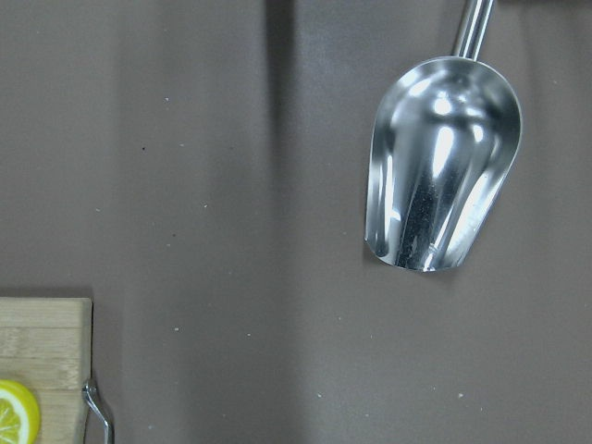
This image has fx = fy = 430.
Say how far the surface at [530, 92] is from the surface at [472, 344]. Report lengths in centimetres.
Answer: 19.7 centimetres.
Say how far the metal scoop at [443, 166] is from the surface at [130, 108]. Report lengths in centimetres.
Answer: 24.5 centimetres.
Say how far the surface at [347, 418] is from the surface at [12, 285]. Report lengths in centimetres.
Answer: 28.0 centimetres.
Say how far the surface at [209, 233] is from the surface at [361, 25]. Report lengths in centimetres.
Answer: 20.3 centimetres.
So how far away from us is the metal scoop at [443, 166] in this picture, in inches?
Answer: 11.8 inches.
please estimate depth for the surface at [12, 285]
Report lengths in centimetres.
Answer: 33.7 centimetres.
